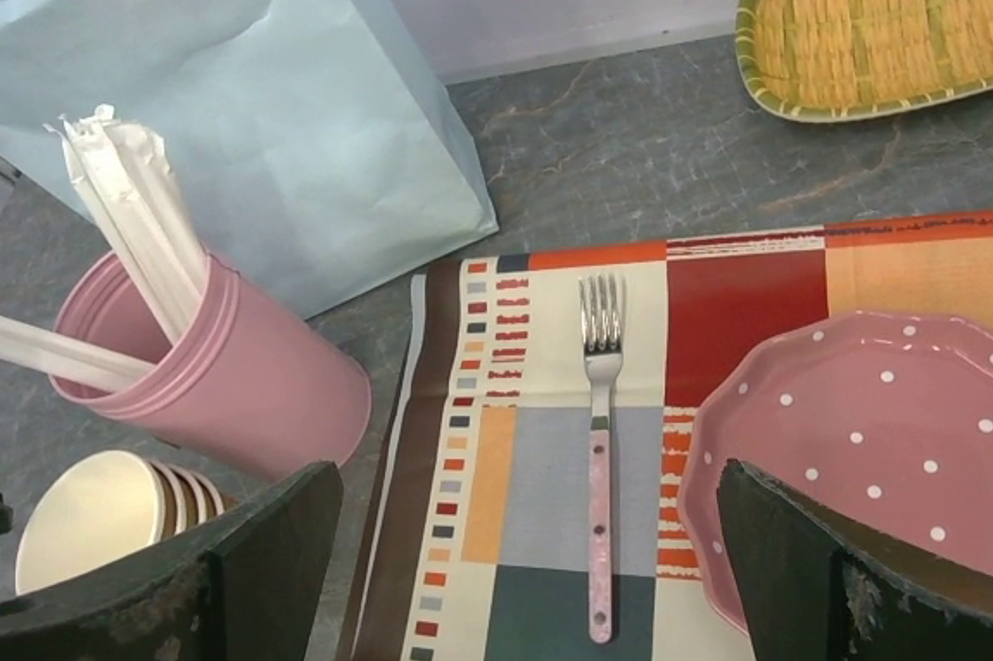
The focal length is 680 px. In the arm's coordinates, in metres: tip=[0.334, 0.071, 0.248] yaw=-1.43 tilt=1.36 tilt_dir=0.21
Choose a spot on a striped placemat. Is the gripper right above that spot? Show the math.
Striped placemat: at (543, 658)
Going straight down, the gripper lands at: (680, 623)
Gap right in the picture ≈ -0.075 m
Gap up in the picture ≈ -0.014 m
Picture right, in the arm's axes = (cos(yaw), sin(yaw)) = (cos(-1.43), sin(-1.43)) = (0.140, -0.990)
Picture up, in the arm's axes = (-sin(yaw), cos(yaw)) = (0.990, 0.140)
Move = gap right × picture right + gap up × picture up = -0.075 × (0.140, -0.990) + (-0.014) × (0.990, 0.140) = (-0.024, 0.072) m
Goal = tip + move = (0.334, 0.071) + (-0.024, 0.072) = (0.310, 0.143) m
Distance to move = √((-0.024)² + 0.072²) = 0.076 m
Lined up (within 0.02 m)? 0.076 ≥ 0.02, so no
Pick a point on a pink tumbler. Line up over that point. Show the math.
Pink tumbler: at (247, 382)
Going straight down, the gripper lands at: (680, 623)
Gap right in the picture ≈ -0.207 m
Gap up in the picture ≈ 0.122 m
Picture right, in the arm's axes = (cos(yaw), sin(yaw)) = (cos(-1.43), sin(-1.43)) = (0.140, -0.990)
Picture up, in the arm's axes = (-sin(yaw), cos(yaw)) = (0.990, 0.140)
Move = gap right × picture right + gap up × picture up = -0.207 × (0.140, -0.990) + 0.122 × (0.990, 0.140) = (0.092, 0.222) m
Goal = tip + move = (0.334, 0.071) + (0.092, 0.222) = (0.426, 0.293) m
Distance to move = √(0.092² + 0.222²) = 0.240 m
Lined up already (within 0.02 m)? 0.240 ≥ 0.02, so no
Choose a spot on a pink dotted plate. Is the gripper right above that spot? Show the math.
Pink dotted plate: at (921, 432)
Going straight down, the gripper lands at: (680, 623)
Gap right in the picture ≈ 0.130 m
Gap up in the picture ≈ 0.082 m
Picture right, in the arm's axes = (cos(yaw), sin(yaw)) = (cos(-1.43), sin(-1.43)) = (0.140, -0.990)
Picture up, in the arm's axes = (-sin(yaw), cos(yaw)) = (0.990, 0.140)
Move = gap right × picture right + gap up × picture up = 0.130 × (0.140, -0.990) + 0.082 × (0.990, 0.140) = (0.099, -0.117) m
Goal = tip + move = (0.334, 0.071) + (0.099, -0.117) = (0.433, -0.046) m
Distance to move = √(0.099² + (-0.117)²) = 0.153 m
Lined up (within 0.02 m)? 0.153 ≥ 0.02, so no
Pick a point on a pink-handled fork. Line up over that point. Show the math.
Pink-handled fork: at (598, 468)
Going straight down, the gripper lands at: (680, 623)
Gap right in the picture ≈ -0.036 m
Gap up in the picture ≈ 0.085 m
Picture right, in the arm's axes = (cos(yaw), sin(yaw)) = (cos(-1.43), sin(-1.43)) = (0.140, -0.990)
Picture up, in the arm's axes = (-sin(yaw), cos(yaw)) = (0.990, 0.140)
Move = gap right × picture right + gap up × picture up = -0.036 × (0.140, -0.990) + 0.085 × (0.990, 0.140) = (0.079, 0.048) m
Goal = tip + move = (0.334, 0.071) + (0.079, 0.048) = (0.413, 0.119) m
Distance to move = √(0.079² + 0.048²) = 0.092 m
Lined up already (within 0.02 m)? 0.092 ≥ 0.02, so no
